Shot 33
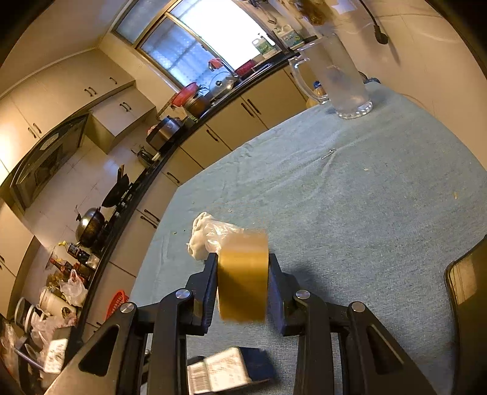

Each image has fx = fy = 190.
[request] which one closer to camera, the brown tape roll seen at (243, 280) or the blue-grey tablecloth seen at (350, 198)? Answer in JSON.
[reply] {"value": "brown tape roll"}
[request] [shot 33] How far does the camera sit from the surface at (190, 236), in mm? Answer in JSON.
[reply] {"value_mm": 374}
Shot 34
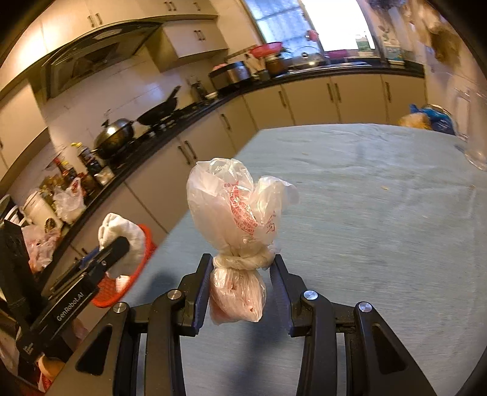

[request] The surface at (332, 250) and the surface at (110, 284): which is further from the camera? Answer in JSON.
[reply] {"value": "surface at (110, 284)"}
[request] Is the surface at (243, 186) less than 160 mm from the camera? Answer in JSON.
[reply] {"value": true}
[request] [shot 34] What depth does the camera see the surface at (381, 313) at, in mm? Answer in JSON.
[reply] {"value_mm": 110}
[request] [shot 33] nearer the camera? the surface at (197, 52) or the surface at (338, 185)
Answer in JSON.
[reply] {"value": "surface at (338, 185)"}
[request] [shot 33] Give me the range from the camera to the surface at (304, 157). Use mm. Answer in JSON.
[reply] {"value_mm": 285}
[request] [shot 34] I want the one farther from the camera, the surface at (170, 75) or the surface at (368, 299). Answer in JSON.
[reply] {"value": "surface at (170, 75)"}
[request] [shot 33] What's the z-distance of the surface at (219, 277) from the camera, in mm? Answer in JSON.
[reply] {"value_mm": 106}
